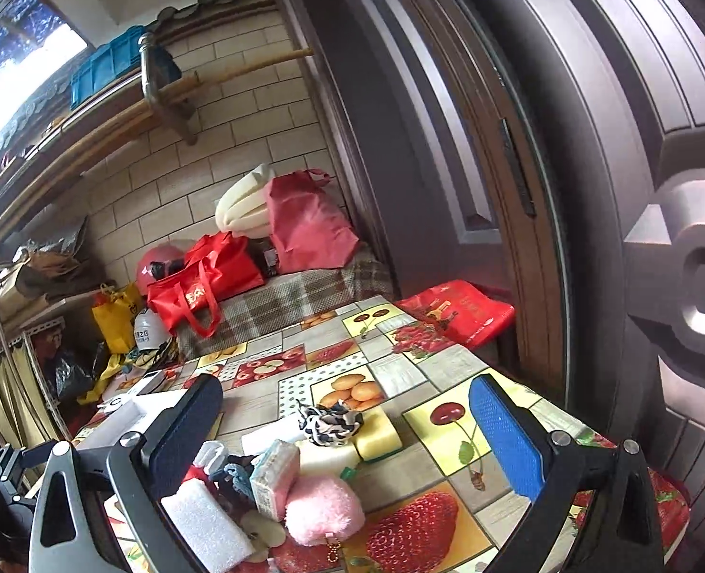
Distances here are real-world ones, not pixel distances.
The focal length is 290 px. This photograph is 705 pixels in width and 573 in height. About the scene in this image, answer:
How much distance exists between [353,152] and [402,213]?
0.878 feet

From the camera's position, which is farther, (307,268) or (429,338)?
(307,268)

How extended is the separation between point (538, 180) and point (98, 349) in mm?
1427

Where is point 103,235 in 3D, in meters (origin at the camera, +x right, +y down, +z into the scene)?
(-1.194, -0.251, 1.027)

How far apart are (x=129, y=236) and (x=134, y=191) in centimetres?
21.3

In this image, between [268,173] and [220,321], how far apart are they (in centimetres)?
54.7

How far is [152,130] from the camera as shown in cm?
101.4

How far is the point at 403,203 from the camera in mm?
893

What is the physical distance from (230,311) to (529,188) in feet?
2.788

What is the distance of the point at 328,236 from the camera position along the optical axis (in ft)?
2.803

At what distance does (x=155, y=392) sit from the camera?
1.898 ft

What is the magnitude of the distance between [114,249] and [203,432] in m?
1.464

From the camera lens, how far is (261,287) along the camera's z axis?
3.006ft

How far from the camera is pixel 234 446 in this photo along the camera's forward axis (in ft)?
1.093

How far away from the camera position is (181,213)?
1.107 meters

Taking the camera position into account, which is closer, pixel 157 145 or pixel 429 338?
pixel 429 338

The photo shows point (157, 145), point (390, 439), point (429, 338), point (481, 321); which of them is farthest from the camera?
point (157, 145)

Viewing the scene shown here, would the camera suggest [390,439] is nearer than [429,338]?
Yes

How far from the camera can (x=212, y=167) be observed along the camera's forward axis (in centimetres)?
111.0

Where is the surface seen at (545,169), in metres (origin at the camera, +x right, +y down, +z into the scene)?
(0.255, -0.154, 0.304)

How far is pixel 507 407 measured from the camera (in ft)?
0.260

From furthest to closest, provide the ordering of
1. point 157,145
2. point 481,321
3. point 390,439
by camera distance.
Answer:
point 157,145 → point 481,321 → point 390,439

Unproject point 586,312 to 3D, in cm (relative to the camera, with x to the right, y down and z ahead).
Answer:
(35.5, 3.8, 34.2)
